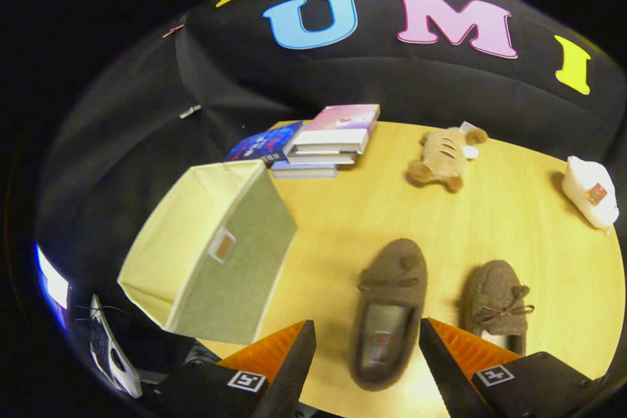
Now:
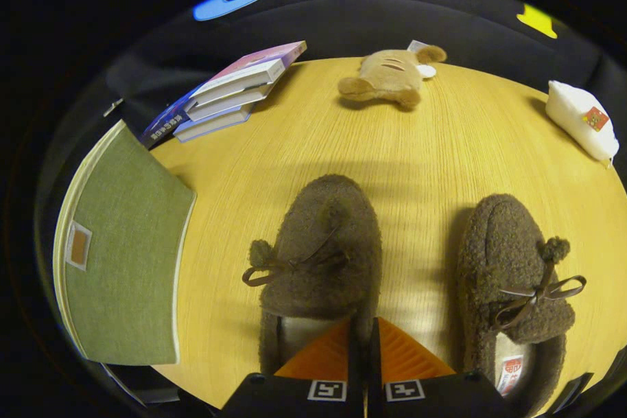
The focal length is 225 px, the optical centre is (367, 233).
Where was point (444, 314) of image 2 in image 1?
[456, 321]
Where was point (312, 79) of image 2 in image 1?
[384, 146]
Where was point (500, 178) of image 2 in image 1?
[506, 246]
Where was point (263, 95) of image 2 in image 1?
[352, 160]
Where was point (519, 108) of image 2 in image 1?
[539, 183]
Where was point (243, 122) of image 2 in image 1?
[332, 177]
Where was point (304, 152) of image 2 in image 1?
[383, 215]
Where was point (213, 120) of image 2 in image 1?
[309, 169]
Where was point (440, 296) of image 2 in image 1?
[455, 314]
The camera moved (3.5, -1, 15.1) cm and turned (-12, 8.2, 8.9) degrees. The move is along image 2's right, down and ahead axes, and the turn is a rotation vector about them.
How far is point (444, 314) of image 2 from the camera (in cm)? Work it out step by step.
In image 1: (456, 321)
Lens distortion: too large to triangulate
Depth ~ 17.7 cm
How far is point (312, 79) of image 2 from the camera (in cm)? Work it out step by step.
In image 1: (384, 146)
Lens distortion: too large to triangulate
Depth ~ 35.2 cm
